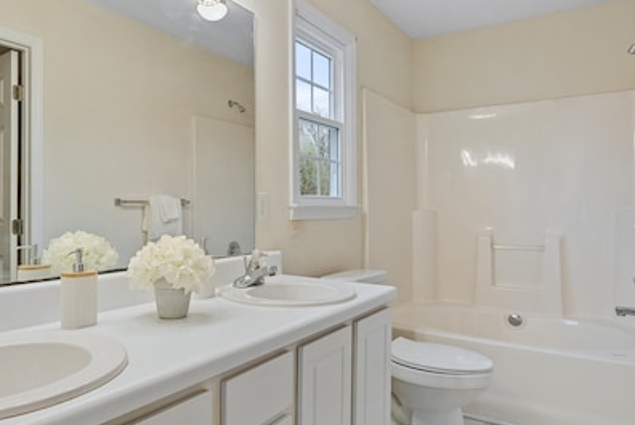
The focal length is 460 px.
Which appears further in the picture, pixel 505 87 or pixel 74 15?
pixel 505 87

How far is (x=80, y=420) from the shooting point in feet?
2.06

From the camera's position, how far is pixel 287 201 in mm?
2101

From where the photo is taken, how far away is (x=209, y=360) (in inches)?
34.4

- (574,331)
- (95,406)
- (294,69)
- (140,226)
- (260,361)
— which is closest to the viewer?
(95,406)

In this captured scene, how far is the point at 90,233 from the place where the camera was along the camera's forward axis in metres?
1.25

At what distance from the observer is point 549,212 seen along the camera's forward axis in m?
3.20

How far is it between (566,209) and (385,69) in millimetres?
1476

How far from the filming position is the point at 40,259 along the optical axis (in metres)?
1.13

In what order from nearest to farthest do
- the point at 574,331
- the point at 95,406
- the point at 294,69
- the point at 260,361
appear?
the point at 95,406 < the point at 260,361 < the point at 294,69 < the point at 574,331

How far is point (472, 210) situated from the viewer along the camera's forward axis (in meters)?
3.44

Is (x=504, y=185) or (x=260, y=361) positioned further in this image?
(x=504, y=185)

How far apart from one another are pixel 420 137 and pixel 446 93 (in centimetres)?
35

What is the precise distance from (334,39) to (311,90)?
13.5 inches

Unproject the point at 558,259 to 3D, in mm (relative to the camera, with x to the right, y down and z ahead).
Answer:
(1528, 304, 3136)

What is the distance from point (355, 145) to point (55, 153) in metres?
1.77

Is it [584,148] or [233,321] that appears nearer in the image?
[233,321]

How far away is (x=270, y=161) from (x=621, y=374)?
75.6 inches

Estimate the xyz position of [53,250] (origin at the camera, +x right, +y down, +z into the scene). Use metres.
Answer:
(-0.71, 0.10, 1.16)

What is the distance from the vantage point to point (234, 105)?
1.81 metres

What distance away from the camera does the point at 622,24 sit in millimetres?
3016

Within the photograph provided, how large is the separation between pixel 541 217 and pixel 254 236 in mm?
2180

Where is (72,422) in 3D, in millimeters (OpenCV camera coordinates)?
(-352, 302, 616)
